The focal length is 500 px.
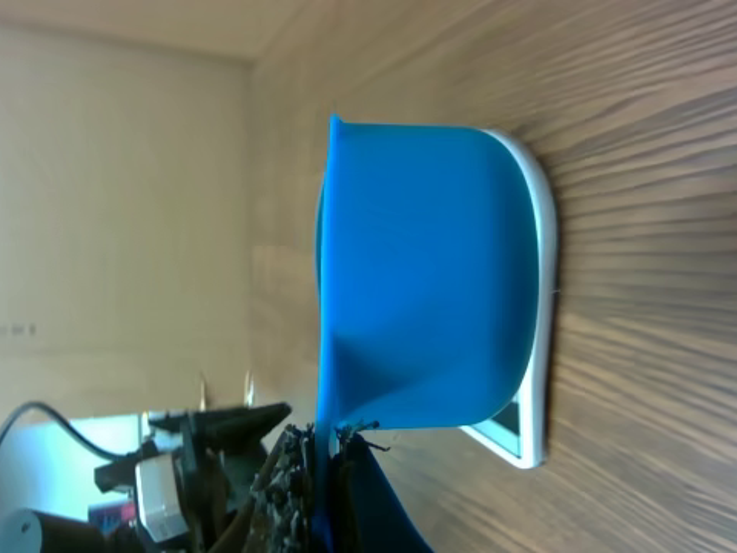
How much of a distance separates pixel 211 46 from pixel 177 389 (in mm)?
710

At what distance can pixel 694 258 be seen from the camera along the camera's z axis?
24.5 cm

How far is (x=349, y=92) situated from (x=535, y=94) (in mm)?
319

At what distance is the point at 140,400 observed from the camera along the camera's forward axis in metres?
1.033

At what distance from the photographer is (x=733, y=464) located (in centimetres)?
23.2

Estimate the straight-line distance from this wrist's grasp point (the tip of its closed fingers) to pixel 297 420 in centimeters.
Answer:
74.9

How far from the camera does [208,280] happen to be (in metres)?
1.062

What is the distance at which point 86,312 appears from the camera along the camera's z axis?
964 mm

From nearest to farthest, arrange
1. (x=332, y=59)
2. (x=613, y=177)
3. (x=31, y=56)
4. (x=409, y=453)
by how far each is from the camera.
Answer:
(x=613, y=177), (x=409, y=453), (x=332, y=59), (x=31, y=56)

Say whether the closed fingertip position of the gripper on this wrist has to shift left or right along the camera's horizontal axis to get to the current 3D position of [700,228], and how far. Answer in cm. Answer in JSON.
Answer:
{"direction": "right", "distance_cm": 16.1}

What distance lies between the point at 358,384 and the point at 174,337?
3.431 feet

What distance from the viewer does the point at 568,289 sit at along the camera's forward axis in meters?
0.312

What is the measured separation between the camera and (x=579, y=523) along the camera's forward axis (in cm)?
30.8

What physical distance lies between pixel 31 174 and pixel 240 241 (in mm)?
416

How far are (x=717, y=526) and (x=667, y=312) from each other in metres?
0.099

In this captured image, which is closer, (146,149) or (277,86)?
(277,86)

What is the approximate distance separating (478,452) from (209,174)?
0.843 meters

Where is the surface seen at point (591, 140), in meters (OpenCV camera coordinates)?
(0.128, -0.078, 0.294)

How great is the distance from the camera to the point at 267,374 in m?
0.976

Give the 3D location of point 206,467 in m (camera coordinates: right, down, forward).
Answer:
(-0.125, 0.147, 0.376)

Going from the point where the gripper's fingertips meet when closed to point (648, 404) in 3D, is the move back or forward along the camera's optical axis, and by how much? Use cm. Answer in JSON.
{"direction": "forward", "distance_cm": 17.3}

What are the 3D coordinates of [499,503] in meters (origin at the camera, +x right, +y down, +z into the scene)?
(0.095, 0.166, 0.372)

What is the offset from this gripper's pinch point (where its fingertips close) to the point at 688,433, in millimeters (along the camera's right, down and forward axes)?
(160, 41, 154)

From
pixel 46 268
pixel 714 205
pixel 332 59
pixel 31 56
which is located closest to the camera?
pixel 714 205

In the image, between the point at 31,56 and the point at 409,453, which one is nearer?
the point at 409,453

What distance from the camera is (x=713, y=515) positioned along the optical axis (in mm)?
240
